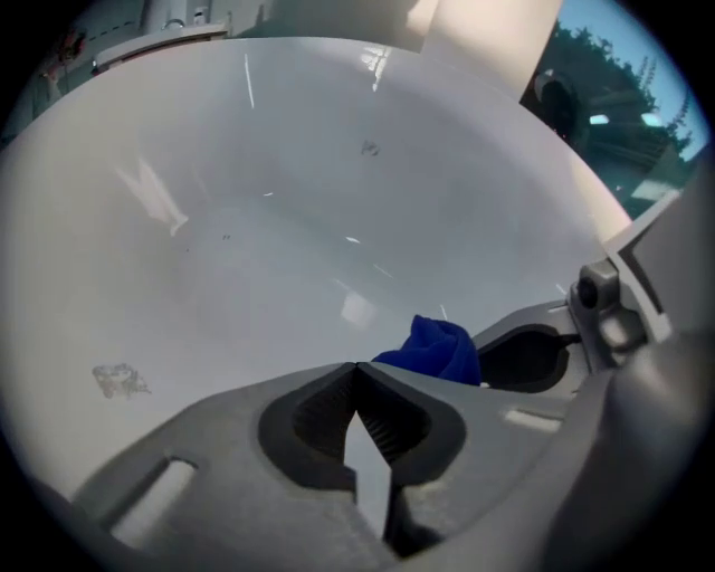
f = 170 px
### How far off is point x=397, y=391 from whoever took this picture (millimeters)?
Approx. 68 millimeters.

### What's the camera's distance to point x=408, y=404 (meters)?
Approx. 0.061 meters.

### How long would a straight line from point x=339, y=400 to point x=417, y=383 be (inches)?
Approx. 1.7 inches.

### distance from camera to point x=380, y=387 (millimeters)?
Approx. 79 millimeters.

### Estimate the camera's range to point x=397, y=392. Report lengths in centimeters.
Approx. 6.7 centimeters.

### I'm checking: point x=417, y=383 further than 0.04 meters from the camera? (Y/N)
Y.

